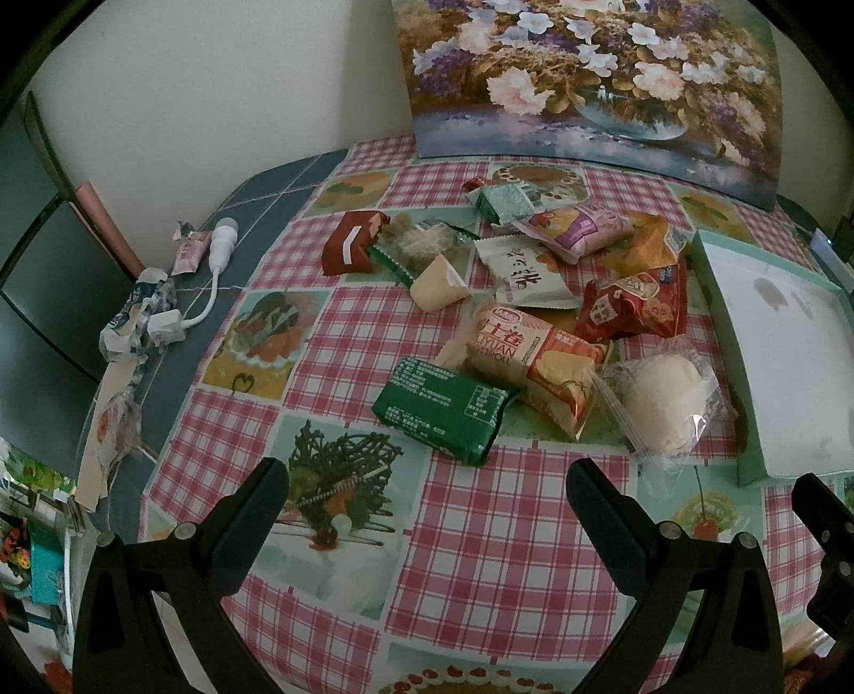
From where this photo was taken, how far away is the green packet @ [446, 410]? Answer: about 18.1 centimetres
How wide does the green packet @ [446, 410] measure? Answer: about 4.3 centimetres
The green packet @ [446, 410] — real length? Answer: about 7.1 centimetres
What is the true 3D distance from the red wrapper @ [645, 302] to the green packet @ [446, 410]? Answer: about 13.5 centimetres
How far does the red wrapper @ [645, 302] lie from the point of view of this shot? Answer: about 16.0 centimetres
